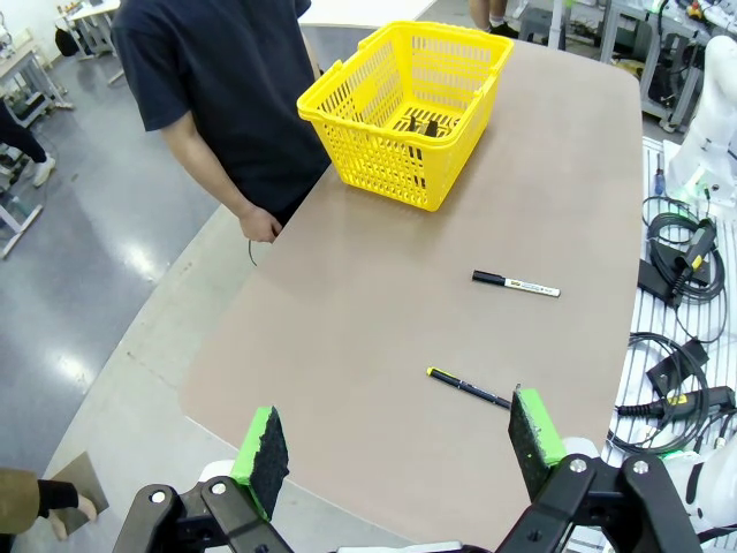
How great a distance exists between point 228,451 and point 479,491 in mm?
1166

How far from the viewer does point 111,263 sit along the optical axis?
1961 mm

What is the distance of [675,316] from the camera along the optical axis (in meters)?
0.678

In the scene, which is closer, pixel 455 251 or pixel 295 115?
pixel 455 251

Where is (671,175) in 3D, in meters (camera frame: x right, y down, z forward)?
(0.779, -0.268, 0.841)

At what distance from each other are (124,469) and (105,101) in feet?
10.565

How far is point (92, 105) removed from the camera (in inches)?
119.52

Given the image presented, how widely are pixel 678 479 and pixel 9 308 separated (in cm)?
307.2

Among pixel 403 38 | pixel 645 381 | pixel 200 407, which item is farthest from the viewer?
pixel 403 38

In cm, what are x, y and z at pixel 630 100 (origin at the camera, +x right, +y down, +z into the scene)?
(65.0, -44.4, 81.8)

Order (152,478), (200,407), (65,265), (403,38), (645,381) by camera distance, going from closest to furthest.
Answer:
1. (200,407)
2. (645,381)
3. (403,38)
4. (152,478)
5. (65,265)

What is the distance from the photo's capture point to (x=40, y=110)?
3.144m

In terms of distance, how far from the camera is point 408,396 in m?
0.541

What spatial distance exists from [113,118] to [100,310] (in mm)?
1942

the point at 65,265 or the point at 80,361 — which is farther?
the point at 65,265

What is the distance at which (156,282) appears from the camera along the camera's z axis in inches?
72.42

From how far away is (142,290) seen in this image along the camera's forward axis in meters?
1.826

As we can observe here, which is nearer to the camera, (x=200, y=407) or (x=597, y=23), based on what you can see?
(x=200, y=407)

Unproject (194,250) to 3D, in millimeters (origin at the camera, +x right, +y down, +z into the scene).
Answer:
(-839, -145, 1901)

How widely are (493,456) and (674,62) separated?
113.28 inches

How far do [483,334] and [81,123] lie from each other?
3844mm

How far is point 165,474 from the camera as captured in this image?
1339mm

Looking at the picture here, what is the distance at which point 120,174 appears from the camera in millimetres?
2368
